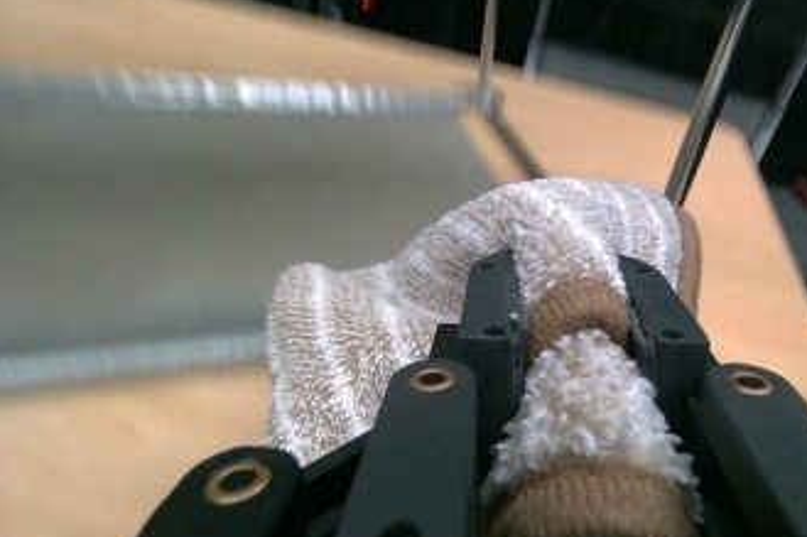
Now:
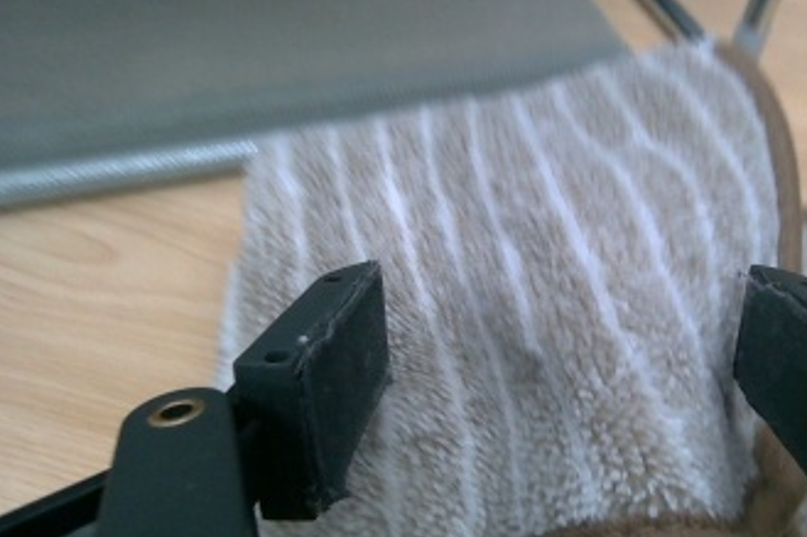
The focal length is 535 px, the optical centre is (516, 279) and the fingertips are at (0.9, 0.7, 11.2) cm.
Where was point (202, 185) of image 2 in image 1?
[217, 378]
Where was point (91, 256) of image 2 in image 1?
[123, 439]
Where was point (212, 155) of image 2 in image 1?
[229, 347]
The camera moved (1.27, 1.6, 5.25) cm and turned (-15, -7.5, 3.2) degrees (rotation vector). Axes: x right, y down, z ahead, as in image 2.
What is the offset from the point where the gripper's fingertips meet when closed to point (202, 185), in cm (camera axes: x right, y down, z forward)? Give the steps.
In image 1: (217, 378)
Lens distortion: small
Corrected for the turn = (217, 378) rotated by (15, 7.5, -3.2) degrees = (309, 248)
Disparity in x = 309 - 202 = 107 px
Pixels from centre = 309 - 516 = -207 px
Depth = (focal length * move right - pixels from centre * move ahead) / disparity = (535 * 1.27 - (-207) * 5.25) / 107 = (679.45 - (-1086.75)) / 107 = 1766.2 / 107 = 16.5 cm
Right of the camera = (x - centre x) * depth / focal length = (202 - 516) * 16.5 / 535 = -9.7 cm
Down from the camera = (y - centre y) * depth / focal length = (185 - 279) * 16.5 / 535 = -2.9 cm
From the fingertips = (right, down, depth) - fingertips = (-9.7, -2.9, 16.5) - (0.9, 0.7, 11.2) = (-10.6, -3.6, 5.3) cm
Between the fingers? no
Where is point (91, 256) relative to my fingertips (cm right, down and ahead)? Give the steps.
In image 1: (123, 439)
Lens distortion: small
Corrected for the turn = (123, 439) rotated by (15, 7.5, -3.2) degrees = (240, 305)
Disparity in x = 240 - 91 = 149 px
Pixels from centre = 240 - 516 = -276 px
Depth = (focal length * move right - pixels from centre * move ahead) / disparity = (535 * 1.27 - (-276) * 5.25) / 149 = (679.45 - (-1449)) / 149 = 2128.45 / 149 = 14.3 cm
Right of the camera = (x - centre x) * depth / focal length = (91 - 516) * 14.3 / 535 = -11.4 cm
Down from the camera = (y - centre y) * depth / focal length = (256 - 279) * 14.3 / 535 = -0.6 cm
From the fingertips = (right, down, depth) - fingertips = (-11.4, -0.6, 14.3) - (0.9, 0.7, 11.2) = (-12.3, -1.3, 3.1) cm
Between the fingers? no
